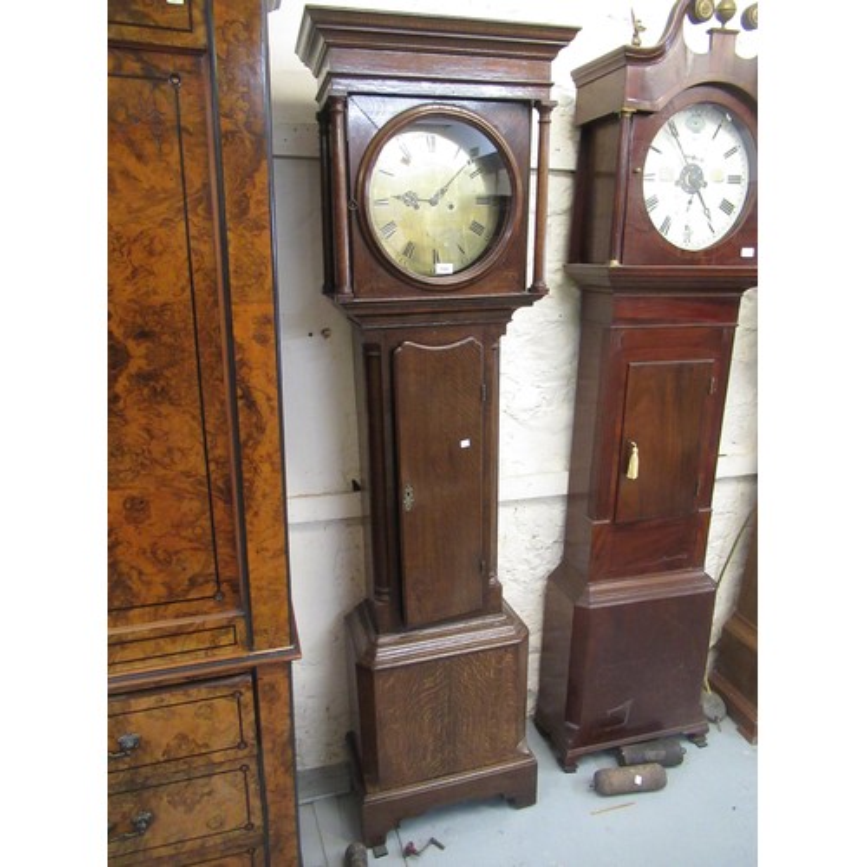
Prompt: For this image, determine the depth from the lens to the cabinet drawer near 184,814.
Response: 1.795 metres from the camera.

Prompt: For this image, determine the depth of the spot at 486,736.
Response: 2.269 metres from the camera.

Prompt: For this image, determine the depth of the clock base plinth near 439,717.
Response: 2.206 metres from the camera.

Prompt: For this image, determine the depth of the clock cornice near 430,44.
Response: 1.791 metres from the camera.

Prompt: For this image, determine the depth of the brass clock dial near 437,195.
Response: 1.898 metres from the camera.

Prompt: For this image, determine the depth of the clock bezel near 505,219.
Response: 1.946 metres from the camera.

